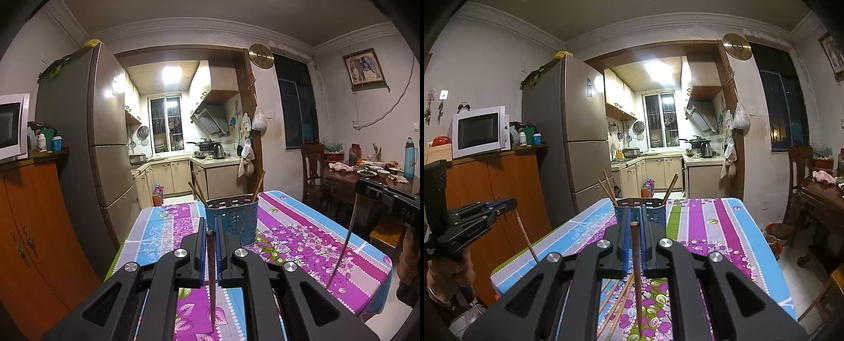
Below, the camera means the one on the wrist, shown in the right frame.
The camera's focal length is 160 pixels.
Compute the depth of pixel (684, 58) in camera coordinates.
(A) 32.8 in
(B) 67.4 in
(B) 67.4 in
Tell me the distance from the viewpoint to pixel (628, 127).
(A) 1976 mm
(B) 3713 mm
(B) 3713 mm
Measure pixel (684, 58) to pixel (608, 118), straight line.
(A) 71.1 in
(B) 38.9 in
(A) 71.1 in
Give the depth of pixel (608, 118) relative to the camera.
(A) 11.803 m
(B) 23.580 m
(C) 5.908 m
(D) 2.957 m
(D) 2.957 m
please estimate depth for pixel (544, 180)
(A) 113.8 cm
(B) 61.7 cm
(A) 113.8 cm
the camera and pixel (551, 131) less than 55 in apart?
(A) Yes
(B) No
(A) Yes
